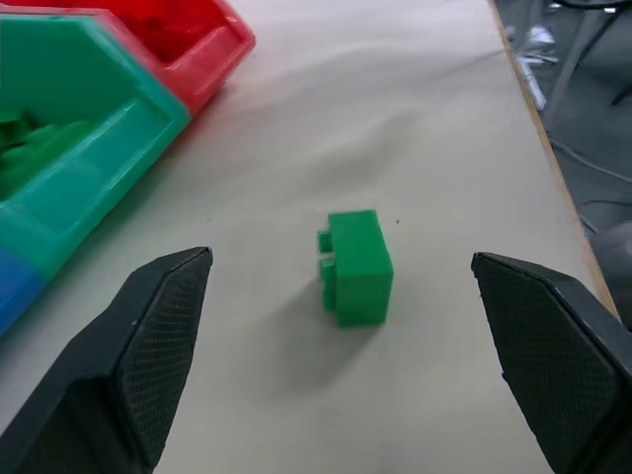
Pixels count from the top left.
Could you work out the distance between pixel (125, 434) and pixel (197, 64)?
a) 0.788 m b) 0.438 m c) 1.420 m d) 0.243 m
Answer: d) 0.243 m
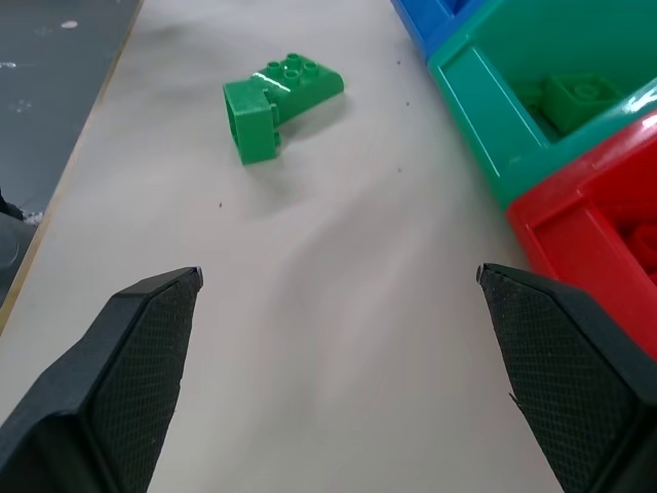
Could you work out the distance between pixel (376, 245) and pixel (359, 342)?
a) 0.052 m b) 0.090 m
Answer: a) 0.052 m
